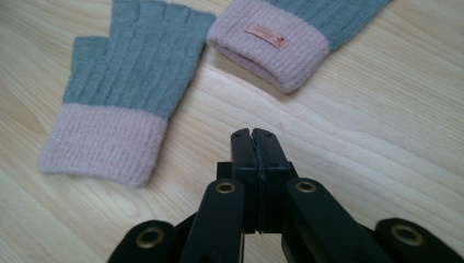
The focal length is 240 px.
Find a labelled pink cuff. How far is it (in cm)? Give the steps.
Pixel: (265, 38)
Edges: (222, 13), (315, 69)
Size in pixels = √((315 − 222)² + (69 − 13)²) = 109 px
Physical size ≈ 8.2 cm
Depth = focal length × physical size ÷ size in pixels = 240 × 8.2 ÷ 109 = 18.1 cm
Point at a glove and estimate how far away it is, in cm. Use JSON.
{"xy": [132, 68], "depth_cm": 18.6}
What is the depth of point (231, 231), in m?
0.053
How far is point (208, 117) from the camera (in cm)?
17.7
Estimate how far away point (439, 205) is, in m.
0.146
